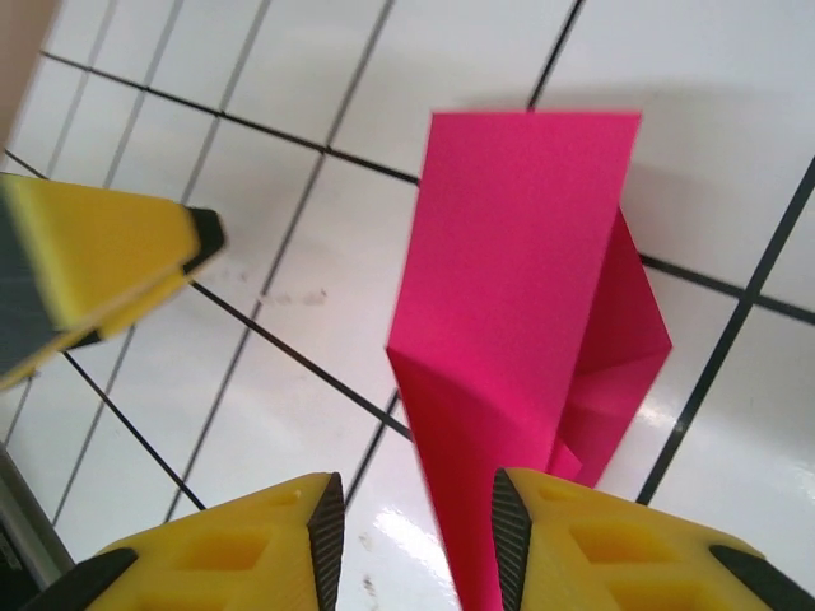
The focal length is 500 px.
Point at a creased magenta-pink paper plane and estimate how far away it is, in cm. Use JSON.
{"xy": [530, 344], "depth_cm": 16.0}
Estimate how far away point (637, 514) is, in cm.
7.0
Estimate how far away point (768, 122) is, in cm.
16.1
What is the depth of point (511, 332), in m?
0.17
